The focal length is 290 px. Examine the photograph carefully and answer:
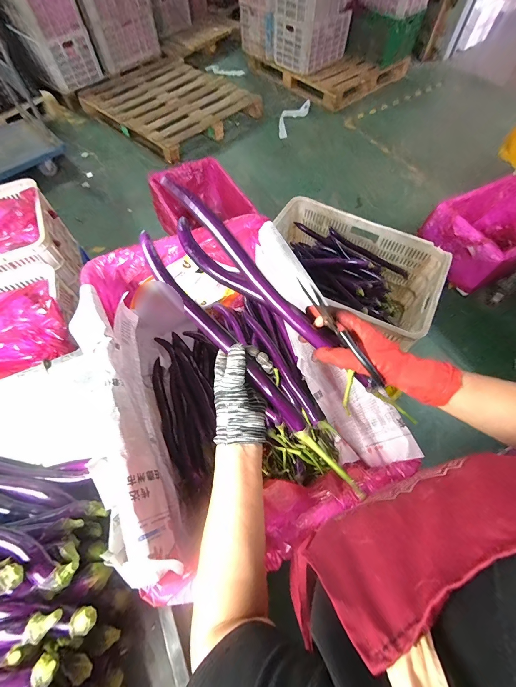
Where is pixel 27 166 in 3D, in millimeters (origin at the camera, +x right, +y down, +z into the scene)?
(-1564, -1202, 1973)

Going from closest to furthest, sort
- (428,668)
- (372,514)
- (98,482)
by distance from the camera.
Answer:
1. (428,668)
2. (372,514)
3. (98,482)

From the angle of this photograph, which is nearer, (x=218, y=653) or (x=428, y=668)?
(x=428, y=668)

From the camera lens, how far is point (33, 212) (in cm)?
108.8

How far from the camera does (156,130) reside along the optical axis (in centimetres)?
207.5

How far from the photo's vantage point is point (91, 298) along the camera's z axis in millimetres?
558

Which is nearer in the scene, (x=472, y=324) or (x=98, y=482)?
(x=98, y=482)

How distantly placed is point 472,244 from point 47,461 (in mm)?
1821

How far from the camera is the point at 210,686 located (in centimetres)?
22.8

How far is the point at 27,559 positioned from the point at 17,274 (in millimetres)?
1007

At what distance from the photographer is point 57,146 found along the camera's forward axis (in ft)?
6.60

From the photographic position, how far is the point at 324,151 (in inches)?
83.51

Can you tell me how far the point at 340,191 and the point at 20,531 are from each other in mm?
2191

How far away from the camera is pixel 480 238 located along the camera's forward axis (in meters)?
1.38

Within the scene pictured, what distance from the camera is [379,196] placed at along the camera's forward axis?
7.205 ft

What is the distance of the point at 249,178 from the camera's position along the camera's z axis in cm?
204.0

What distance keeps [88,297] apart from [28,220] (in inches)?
32.09

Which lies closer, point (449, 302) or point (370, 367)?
point (370, 367)

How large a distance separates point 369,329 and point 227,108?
260.5 centimetres

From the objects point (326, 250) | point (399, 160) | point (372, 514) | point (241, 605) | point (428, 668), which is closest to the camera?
point (428, 668)

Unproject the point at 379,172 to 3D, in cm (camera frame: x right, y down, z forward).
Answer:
(87.3, -122.9, 209.0)

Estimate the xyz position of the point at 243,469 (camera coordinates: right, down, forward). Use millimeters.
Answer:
(-18, 156, 359)

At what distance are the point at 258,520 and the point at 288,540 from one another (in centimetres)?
6.6
